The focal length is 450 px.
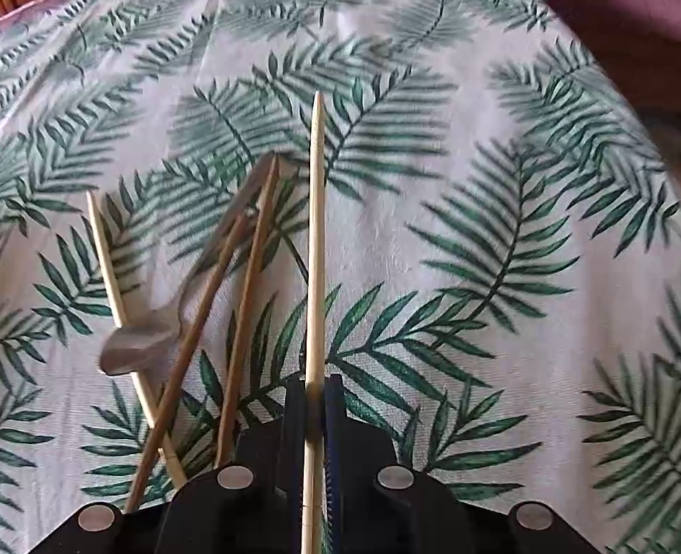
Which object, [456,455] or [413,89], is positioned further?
[413,89]

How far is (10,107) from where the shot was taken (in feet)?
1.048

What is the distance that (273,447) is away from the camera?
0.298ft

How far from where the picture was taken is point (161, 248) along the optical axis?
0.209 metres

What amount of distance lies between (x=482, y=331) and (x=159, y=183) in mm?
186

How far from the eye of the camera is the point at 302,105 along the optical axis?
0.840ft

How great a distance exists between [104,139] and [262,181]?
134 millimetres

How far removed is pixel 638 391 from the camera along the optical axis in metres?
0.152

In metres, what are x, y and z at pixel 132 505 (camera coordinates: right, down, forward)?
(-0.079, 0.088, 0.141)

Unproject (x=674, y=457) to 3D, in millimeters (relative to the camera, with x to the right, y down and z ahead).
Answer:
(141, 74, 135)

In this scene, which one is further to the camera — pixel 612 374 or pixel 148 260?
pixel 148 260

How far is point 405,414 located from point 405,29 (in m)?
0.277

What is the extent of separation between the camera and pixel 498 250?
191 millimetres

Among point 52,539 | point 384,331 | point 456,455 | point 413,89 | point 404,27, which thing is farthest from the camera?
point 404,27

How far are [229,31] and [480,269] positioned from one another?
285 mm

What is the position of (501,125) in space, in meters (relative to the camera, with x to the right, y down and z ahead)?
(0.093, -0.087, 0.234)

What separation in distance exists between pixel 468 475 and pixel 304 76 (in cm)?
24.9

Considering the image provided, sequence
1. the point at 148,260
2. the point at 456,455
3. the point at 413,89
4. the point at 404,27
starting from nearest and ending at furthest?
the point at 456,455 < the point at 148,260 < the point at 413,89 < the point at 404,27

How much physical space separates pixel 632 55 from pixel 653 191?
0.614 metres

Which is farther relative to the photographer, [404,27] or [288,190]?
[404,27]

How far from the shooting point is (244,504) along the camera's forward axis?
7.3 centimetres

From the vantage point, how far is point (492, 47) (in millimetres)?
280

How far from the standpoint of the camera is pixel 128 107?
0.280 meters
